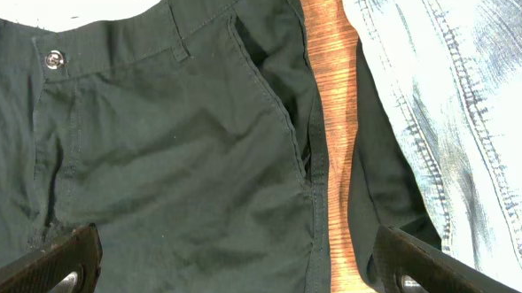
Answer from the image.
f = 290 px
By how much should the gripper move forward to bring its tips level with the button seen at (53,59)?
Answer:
183 mm
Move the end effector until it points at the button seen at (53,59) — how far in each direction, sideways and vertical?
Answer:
169 mm left, 26 mm up
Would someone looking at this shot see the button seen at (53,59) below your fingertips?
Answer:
nope
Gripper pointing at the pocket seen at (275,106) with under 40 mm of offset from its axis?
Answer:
yep
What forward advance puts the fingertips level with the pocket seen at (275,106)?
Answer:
140 mm
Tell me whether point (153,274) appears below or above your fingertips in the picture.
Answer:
below
